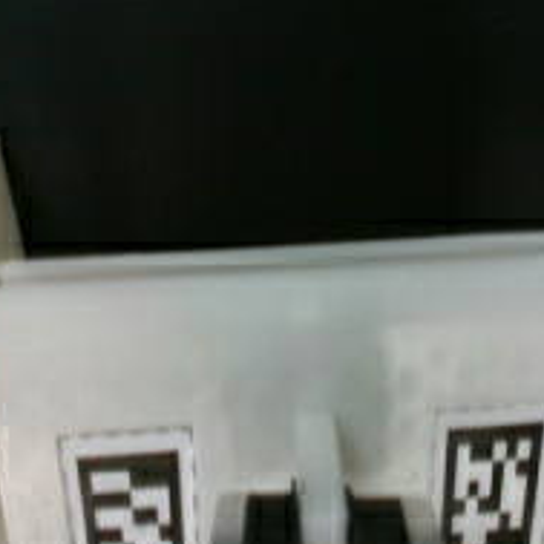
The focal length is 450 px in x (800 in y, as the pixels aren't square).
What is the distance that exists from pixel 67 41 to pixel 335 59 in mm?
75

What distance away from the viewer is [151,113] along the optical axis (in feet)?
0.438

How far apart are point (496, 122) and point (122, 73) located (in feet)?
0.354

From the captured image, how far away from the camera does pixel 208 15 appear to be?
0.128 meters

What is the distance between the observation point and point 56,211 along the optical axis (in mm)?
139

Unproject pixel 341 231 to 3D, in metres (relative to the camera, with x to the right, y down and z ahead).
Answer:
(0.021, -0.007, 0.138)

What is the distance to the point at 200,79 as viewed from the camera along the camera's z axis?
131mm

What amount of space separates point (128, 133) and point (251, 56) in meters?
0.038

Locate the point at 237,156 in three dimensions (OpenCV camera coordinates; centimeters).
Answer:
(-1.0, -1.9, 13.5)

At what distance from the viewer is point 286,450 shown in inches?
4.56

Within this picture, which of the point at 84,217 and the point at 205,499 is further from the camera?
the point at 84,217

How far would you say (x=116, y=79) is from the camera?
13.2 centimetres

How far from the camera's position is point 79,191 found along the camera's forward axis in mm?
138

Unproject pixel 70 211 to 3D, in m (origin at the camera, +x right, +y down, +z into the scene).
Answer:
(-0.060, -0.010, 0.139)

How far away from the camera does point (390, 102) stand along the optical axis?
0.428ft

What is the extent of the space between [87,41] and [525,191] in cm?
12.9

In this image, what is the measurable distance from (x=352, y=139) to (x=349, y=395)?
44mm

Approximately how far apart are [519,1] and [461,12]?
0.052ft

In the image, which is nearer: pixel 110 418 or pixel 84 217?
pixel 110 418

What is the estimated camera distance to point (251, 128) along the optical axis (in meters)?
0.133
